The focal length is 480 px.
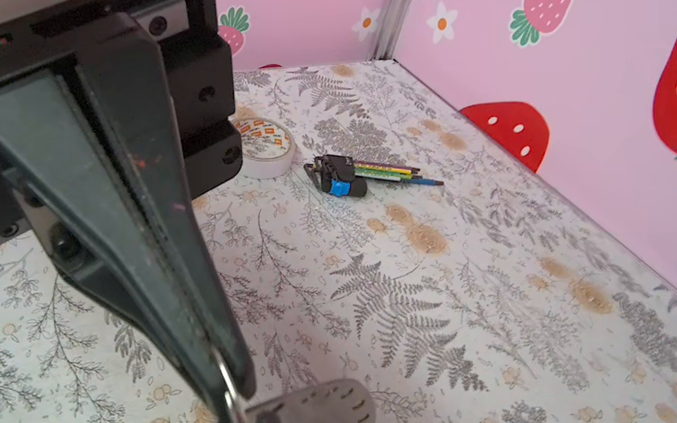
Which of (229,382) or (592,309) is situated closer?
(229,382)

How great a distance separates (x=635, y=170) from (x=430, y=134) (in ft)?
0.793

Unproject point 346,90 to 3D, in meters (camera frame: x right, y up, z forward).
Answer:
(0.006, 0.182, 0.771)

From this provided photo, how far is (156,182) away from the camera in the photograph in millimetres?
100

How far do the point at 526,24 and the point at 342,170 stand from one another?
36.5 cm

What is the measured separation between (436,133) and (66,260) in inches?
26.07

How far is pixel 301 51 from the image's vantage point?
2.787 feet

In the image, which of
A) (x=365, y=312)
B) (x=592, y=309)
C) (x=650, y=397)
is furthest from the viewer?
(x=592, y=309)

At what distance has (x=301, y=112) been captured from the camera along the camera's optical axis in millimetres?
684

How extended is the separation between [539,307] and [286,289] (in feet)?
0.846

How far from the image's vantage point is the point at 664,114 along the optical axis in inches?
24.60

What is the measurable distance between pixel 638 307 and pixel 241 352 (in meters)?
0.586

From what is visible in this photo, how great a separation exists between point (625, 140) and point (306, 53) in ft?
1.589

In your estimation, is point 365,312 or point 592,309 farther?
point 592,309

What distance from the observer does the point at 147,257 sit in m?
0.095

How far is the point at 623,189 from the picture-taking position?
0.675m

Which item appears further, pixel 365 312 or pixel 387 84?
pixel 387 84

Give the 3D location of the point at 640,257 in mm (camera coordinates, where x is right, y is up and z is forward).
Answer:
(357, -48, 677)

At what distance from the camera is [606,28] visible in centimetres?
65.1

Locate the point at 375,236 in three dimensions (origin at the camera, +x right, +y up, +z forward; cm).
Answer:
(3.4, -2.3, 54.2)

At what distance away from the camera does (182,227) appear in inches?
3.89

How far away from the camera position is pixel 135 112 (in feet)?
0.341

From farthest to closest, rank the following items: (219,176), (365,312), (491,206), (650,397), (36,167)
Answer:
(491,206) → (650,397) → (365,312) → (219,176) → (36,167)
